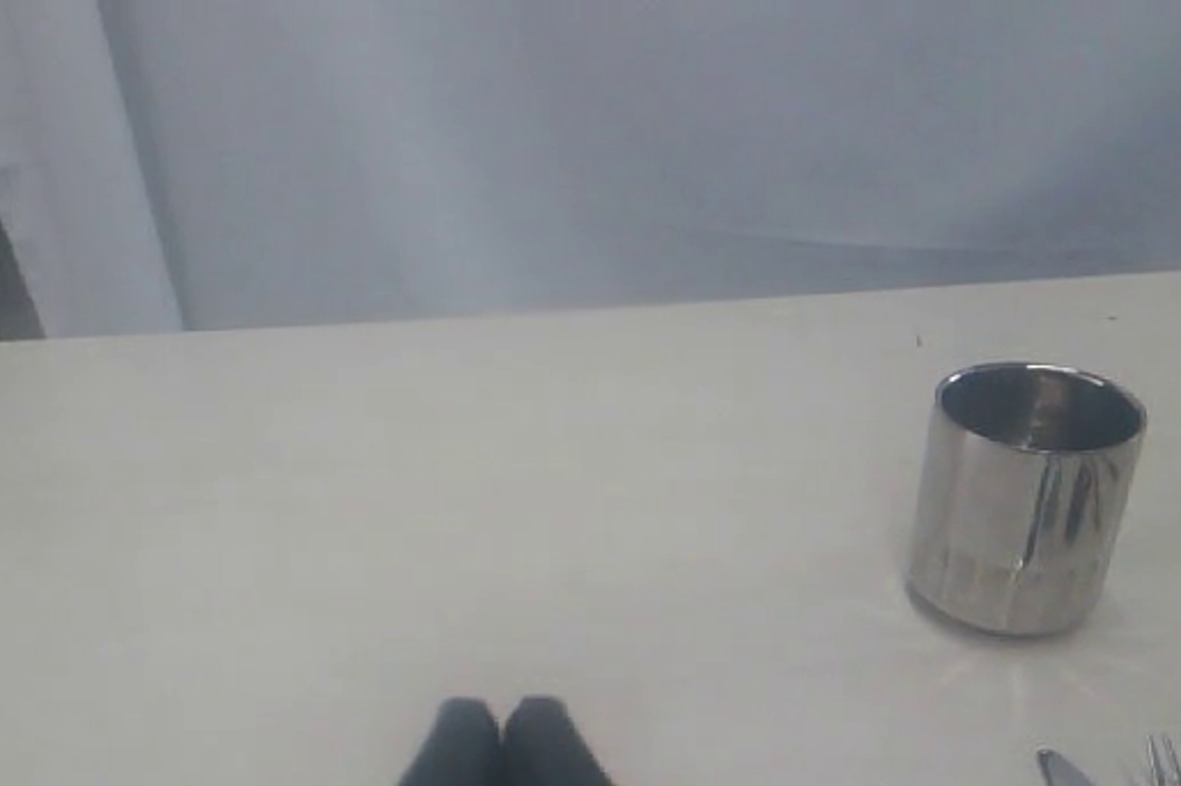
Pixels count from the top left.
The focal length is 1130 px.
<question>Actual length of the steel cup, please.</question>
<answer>10.0 centimeters</answer>
